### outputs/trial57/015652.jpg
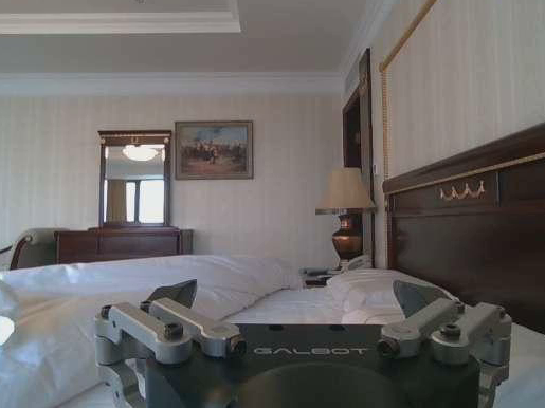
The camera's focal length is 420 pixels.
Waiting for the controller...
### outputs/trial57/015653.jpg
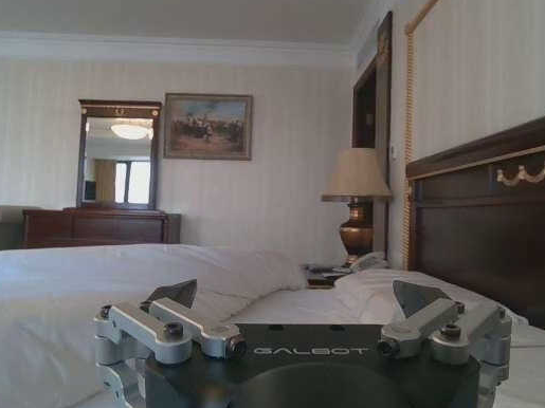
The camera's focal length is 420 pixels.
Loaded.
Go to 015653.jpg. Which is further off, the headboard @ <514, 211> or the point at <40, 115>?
the point at <40, 115>

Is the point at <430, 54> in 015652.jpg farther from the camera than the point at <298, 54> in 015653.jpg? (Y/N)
N

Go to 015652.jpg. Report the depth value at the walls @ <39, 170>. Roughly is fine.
4.2 metres

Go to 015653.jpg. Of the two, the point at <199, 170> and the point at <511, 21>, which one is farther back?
the point at <199, 170>

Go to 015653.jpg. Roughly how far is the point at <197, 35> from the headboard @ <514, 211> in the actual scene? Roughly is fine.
3.2 metres

